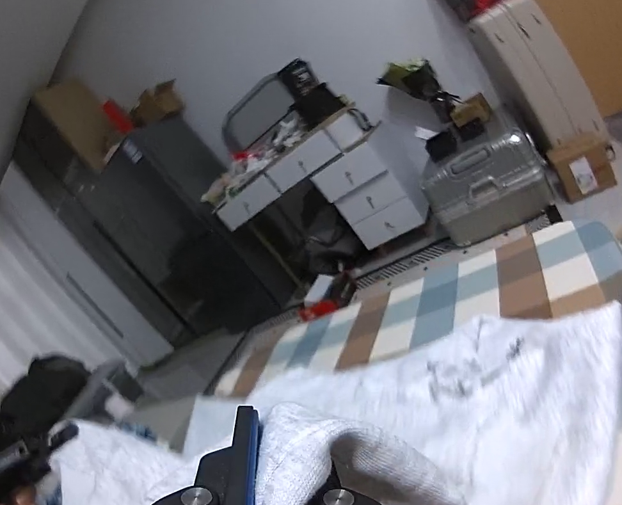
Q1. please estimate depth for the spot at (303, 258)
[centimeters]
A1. 214.3 cm

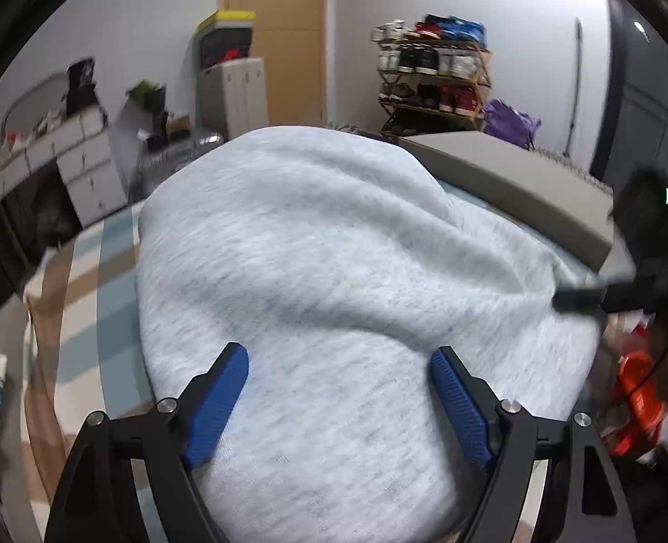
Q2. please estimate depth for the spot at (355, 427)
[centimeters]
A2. 9.5 cm

